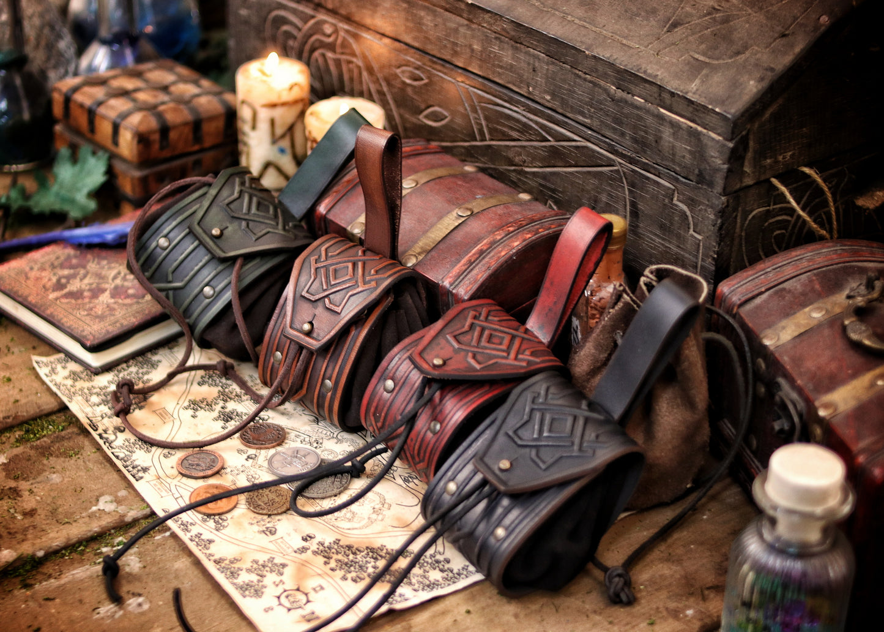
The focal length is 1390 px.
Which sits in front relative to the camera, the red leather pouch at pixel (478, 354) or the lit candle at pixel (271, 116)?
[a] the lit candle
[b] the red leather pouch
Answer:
[b]
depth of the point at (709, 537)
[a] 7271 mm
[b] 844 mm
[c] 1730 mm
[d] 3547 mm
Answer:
[b]
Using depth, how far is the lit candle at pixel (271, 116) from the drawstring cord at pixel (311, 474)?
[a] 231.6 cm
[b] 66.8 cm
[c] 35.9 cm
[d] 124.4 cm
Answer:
[c]
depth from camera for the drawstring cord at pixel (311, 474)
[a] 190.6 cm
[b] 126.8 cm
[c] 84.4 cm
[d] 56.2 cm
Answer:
[c]
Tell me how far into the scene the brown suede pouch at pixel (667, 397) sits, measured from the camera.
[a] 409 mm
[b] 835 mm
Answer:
[b]
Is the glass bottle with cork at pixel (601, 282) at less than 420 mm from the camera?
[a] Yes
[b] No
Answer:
[b]
